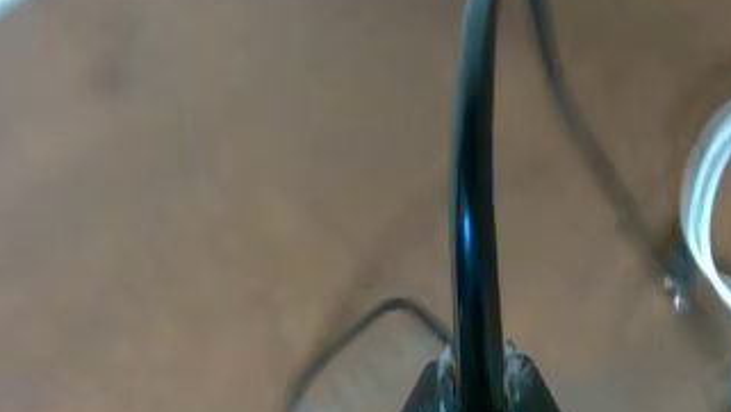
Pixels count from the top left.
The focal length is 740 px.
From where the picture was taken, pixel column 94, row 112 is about 406 mm away.
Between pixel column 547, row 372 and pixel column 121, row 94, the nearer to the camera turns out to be pixel column 547, row 372.
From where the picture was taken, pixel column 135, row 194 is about 390 mm away.
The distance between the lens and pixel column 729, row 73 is 301 mm.
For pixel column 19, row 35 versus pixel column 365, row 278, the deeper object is pixel column 19, row 35.
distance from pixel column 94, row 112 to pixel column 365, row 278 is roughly 175 mm
